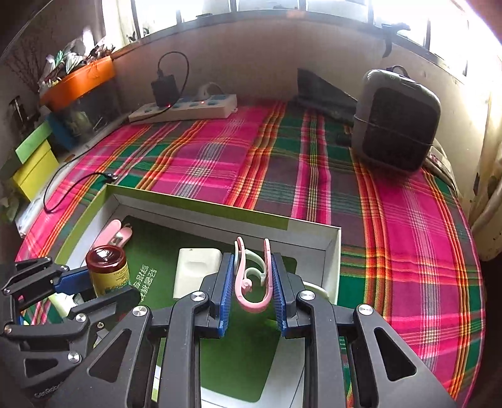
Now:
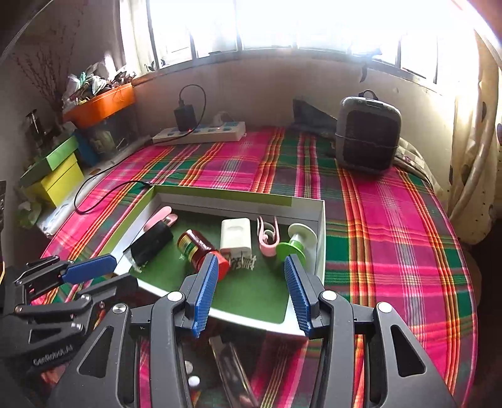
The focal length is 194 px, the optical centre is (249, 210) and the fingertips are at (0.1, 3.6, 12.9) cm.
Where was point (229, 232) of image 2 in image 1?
[187, 270]
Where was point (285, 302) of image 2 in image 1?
[265, 372]
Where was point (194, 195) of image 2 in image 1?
[156, 202]
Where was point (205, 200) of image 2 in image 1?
[170, 210]
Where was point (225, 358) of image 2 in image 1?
out of view
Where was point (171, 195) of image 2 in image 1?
[129, 198]
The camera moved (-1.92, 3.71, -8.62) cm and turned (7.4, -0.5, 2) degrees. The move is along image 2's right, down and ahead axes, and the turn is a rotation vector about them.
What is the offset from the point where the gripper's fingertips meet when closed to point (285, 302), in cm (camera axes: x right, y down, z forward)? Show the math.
In image 1: (265, 372)
Lens distortion: too large to triangulate
Estimated depth ≈ 16.6 cm
Right of the camera ≈ 3.4 cm
Down from the camera ≈ 8.6 cm
Offset = (right, down, depth) − fingertips = (3.4, 8.6, 16.6) − (0.1, 3.6, 12.9) = (3.3, 5.0, 3.7) cm
Between the fingers? no
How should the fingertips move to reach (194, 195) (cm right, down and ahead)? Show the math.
In image 1: (156, 202)
Lens distortion: too large to triangulate
Estimated depth ≈ 25.8 cm
Right of the camera ≈ -7.7 cm
Down from the camera ≈ -2.1 cm
Offset = (right, down, depth) − fingertips = (-7.7, -2.1, 25.8) − (0.1, 3.6, 12.9) = (-7.8, -5.7, 12.9) cm
Between the fingers? no
